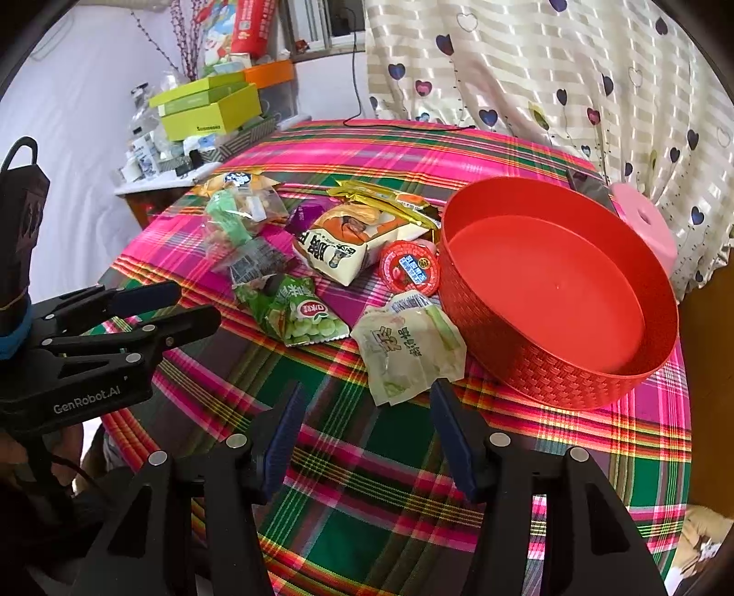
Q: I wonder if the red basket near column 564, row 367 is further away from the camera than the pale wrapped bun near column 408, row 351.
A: nope
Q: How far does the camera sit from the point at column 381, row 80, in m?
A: 0.568
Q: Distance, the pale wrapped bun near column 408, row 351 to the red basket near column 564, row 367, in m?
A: 0.090
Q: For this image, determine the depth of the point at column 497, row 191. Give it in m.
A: 0.237
